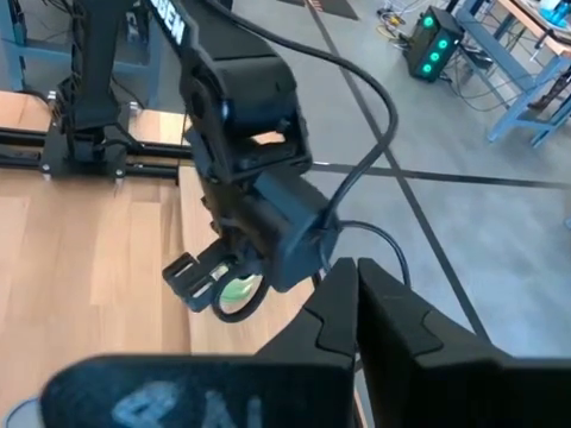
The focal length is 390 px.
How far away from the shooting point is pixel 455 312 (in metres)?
1.866

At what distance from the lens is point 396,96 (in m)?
3.164

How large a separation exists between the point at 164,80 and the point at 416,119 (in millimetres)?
1902

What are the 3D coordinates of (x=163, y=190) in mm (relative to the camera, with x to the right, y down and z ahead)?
(-220, -42, 719)

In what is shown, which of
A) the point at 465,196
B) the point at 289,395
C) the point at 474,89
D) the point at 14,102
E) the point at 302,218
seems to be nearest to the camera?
the point at 289,395

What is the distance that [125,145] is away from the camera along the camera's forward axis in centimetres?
71.9

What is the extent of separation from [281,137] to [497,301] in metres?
2.109

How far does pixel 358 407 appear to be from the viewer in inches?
21.67

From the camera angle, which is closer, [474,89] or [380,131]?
[380,131]

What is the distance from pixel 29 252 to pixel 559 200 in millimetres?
3470

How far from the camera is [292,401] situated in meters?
0.034

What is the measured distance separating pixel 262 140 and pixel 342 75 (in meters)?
3.039

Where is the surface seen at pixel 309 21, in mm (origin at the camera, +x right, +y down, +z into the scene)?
(233, -1791, 3560)

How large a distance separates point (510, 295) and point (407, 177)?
931mm

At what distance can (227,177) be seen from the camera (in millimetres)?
273

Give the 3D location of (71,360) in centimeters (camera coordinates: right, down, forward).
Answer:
(-27.0, 18.7, 50.5)

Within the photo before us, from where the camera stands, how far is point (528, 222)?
8.427 feet

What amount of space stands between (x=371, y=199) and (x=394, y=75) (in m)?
1.699

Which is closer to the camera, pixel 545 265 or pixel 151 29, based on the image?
pixel 151 29

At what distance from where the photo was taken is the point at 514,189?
2.806m

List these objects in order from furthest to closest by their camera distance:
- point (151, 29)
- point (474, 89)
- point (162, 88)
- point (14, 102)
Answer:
1. point (474, 89)
2. point (162, 88)
3. point (151, 29)
4. point (14, 102)

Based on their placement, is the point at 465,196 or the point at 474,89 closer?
the point at 465,196

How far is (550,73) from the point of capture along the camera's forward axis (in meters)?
2.680
